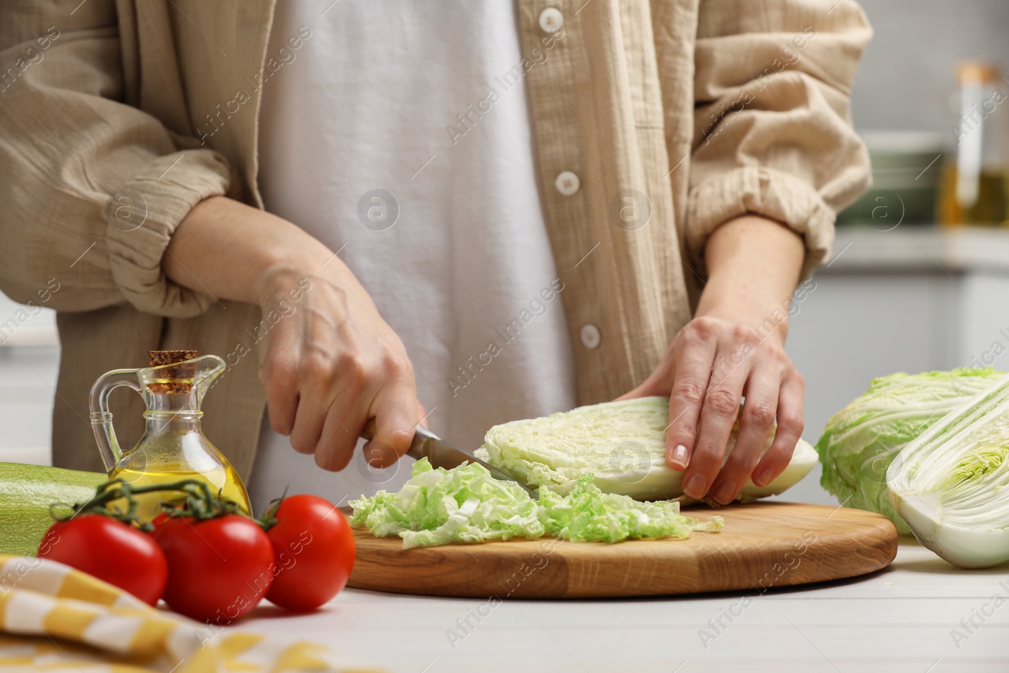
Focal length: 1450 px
The real-world length of the round wooden cutting board comes to approximately 12 in.
The real-world length of the halved chinese cabbage seen at (613, 451) comes to approximately 8 in.
When the halved chinese cabbage seen at (613, 451) and the round wooden cutting board are compared by distance to the camera, the closer is the round wooden cutting board.
When the red tomato seen at (109, 554) and the knife are compared by distance to the camera, the closer is the red tomato.
